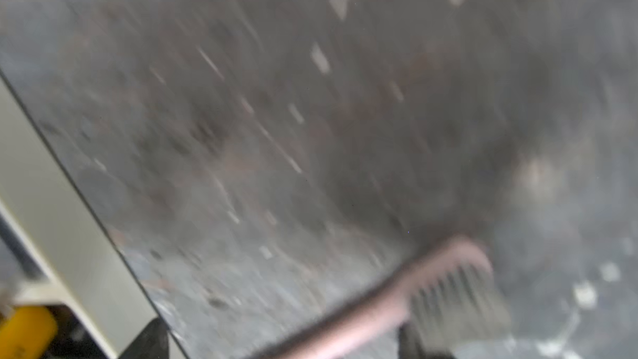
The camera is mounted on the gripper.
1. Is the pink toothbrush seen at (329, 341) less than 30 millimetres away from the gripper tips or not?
yes
